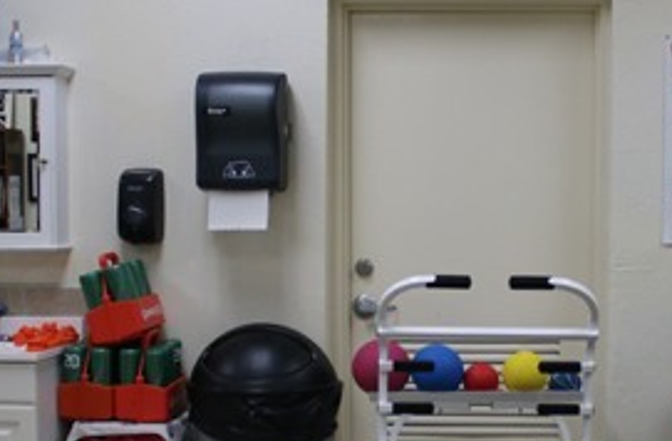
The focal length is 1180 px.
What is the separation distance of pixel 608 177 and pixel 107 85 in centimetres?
190

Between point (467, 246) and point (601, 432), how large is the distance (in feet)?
2.89

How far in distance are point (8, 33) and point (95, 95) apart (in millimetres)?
403

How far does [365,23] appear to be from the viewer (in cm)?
465

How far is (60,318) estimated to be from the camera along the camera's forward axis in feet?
15.2

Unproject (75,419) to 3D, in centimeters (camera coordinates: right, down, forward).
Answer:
(-91, 71, 428)

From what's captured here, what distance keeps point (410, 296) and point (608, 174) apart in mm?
893

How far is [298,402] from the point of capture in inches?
161

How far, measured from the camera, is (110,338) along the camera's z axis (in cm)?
426

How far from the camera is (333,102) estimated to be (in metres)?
4.57

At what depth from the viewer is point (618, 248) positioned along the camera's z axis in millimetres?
4305

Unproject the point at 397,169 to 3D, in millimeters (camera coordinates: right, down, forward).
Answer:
(243, -194, 4613)

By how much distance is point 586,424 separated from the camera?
147 inches

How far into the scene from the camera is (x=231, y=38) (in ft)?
14.9

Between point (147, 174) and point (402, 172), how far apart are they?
3.13ft

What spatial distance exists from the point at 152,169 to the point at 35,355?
816 millimetres

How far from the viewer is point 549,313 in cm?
452

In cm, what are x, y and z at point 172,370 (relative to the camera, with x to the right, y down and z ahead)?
(-58, 54, 431)
